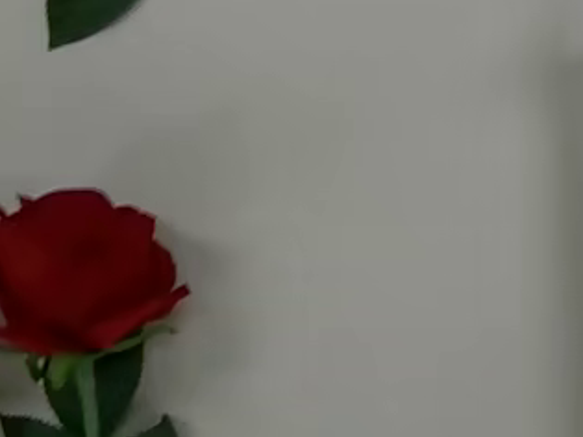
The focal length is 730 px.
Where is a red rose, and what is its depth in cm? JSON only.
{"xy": [60, 269], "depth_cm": 26.9}
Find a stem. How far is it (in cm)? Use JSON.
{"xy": [84, 373], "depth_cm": 30.2}
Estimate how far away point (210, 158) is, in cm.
33.3
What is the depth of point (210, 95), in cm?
33.6
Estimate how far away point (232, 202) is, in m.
0.328
